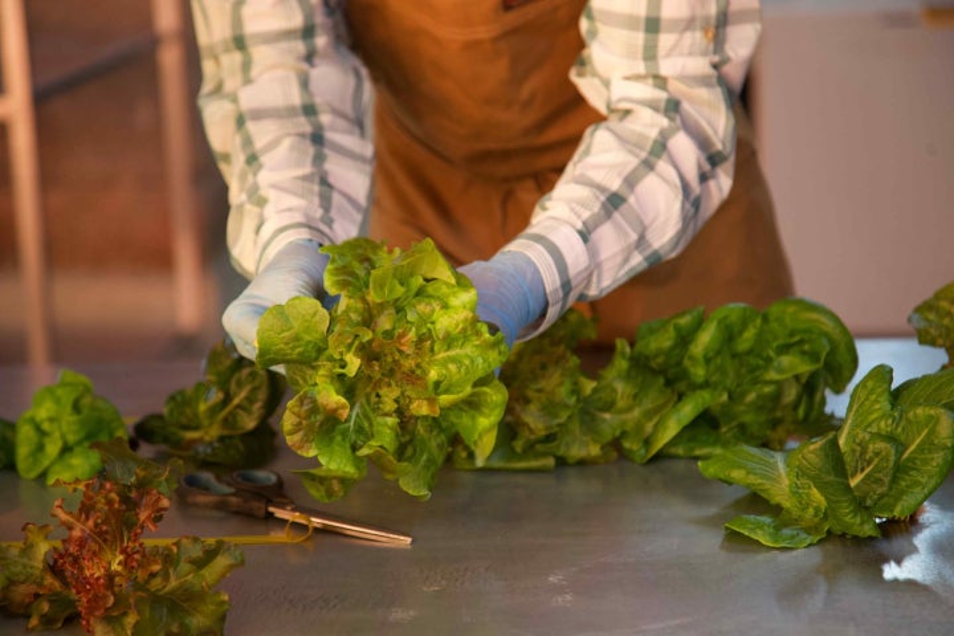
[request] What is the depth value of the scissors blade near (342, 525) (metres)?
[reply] about 1.547 metres
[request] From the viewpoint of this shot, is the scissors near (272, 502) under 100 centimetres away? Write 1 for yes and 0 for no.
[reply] 0
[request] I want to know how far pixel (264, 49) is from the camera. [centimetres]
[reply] about 197.1 centimetres
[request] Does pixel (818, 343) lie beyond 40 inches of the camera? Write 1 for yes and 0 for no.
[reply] 1
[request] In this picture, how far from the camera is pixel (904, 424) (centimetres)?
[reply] about 152.5 centimetres
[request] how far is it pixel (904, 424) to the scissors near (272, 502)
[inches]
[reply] about 18.8 inches
